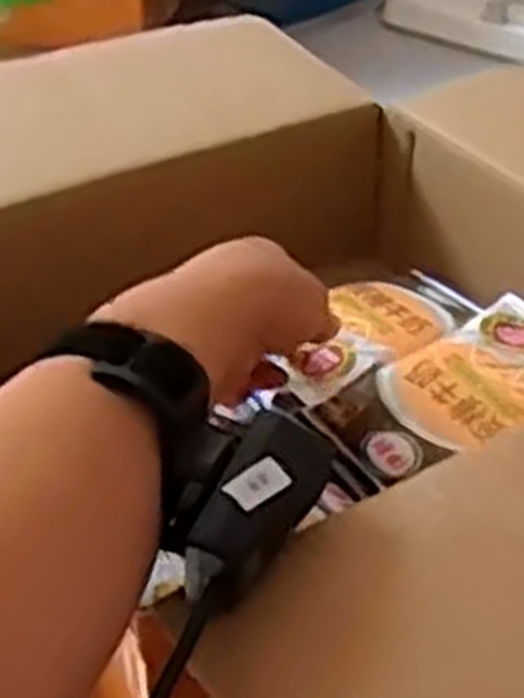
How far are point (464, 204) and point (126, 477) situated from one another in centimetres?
38.0

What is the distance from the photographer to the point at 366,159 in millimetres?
718

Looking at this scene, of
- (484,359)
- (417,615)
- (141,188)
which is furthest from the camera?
(141,188)

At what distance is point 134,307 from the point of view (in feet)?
1.415

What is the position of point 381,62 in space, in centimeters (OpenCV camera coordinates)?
(12.3, -29.3, 120.6)

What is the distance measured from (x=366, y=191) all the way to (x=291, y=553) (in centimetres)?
37.1

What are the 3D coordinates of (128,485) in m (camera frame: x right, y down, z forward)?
(-0.040, 0.042, 0.362)

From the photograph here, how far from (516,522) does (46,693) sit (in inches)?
7.25

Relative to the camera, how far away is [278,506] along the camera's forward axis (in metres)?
0.391

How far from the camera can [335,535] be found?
413mm

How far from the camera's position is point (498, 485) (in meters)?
0.432

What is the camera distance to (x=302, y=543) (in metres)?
0.409

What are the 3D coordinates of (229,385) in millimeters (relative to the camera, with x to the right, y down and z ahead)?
(-12, 15, 464)

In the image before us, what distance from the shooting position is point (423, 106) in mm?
729

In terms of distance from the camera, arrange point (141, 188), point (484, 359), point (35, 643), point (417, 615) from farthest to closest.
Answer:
1. point (141, 188)
2. point (484, 359)
3. point (417, 615)
4. point (35, 643)

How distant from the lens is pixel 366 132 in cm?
71.2

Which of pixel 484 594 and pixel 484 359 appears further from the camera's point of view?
pixel 484 359

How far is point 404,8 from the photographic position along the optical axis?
1.155m

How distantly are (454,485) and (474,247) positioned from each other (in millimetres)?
277

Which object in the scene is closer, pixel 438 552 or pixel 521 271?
pixel 438 552

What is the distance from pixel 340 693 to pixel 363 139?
1.369 feet
